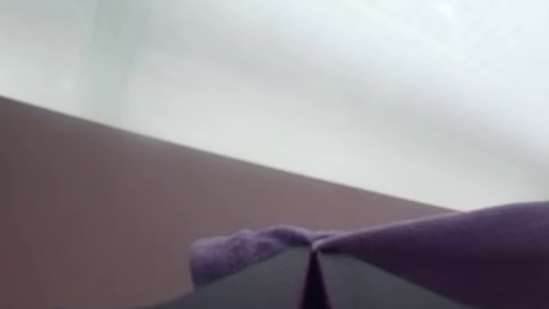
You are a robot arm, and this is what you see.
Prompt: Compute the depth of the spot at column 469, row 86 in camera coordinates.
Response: The camera is 64.7cm from the spot at column 469, row 86.

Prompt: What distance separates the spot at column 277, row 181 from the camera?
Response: The camera is 58.0cm from the spot at column 277, row 181.

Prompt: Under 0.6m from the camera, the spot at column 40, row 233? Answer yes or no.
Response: yes

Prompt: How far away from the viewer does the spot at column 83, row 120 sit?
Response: About 49.8cm from the camera.

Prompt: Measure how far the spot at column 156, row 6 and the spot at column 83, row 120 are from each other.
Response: The distance is about 18.2cm.

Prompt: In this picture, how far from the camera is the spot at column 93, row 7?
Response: Around 50.4cm.

